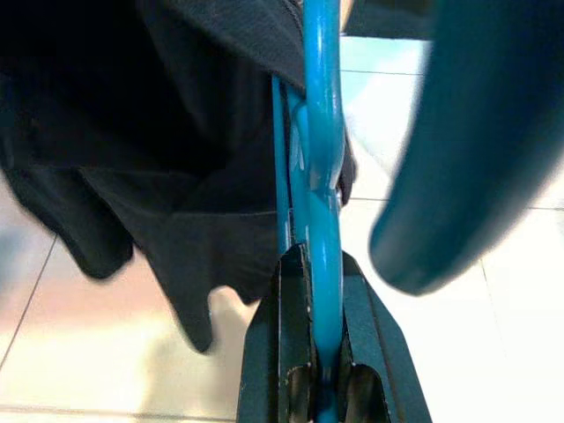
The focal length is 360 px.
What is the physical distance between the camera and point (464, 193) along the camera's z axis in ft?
0.315

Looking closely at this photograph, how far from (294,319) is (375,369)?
0.018m

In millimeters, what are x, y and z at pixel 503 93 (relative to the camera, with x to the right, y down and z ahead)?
(48, -25, 77)

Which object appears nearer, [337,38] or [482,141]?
[337,38]

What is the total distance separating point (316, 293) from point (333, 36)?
0.153ft

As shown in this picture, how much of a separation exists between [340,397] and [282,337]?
0.016 m

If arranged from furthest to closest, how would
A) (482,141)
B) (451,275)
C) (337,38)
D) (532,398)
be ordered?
1. (532,398)
2. (451,275)
3. (482,141)
4. (337,38)

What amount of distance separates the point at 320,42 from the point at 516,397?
0.949 metres

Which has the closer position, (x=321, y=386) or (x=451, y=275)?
(x=321, y=386)

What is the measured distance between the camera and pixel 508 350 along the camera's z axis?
79.4 centimetres

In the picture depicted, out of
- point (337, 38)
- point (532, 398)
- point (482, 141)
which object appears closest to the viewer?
point (337, 38)

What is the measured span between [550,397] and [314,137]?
976mm

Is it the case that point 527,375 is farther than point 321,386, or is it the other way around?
point 527,375

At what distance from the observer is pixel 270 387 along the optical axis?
6.1 centimetres

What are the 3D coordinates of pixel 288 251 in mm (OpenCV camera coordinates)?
(2, 10, 85)

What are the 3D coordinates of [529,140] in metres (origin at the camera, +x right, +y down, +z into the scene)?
(0.057, -0.016, 0.082)

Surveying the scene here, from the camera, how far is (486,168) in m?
0.089

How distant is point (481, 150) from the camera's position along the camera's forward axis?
86mm

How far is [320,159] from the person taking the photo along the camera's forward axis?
66 mm

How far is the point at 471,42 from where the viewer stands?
0.074m

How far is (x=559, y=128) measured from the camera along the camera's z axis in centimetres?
7.9

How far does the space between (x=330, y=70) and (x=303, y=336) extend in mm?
50

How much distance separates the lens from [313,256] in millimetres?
68
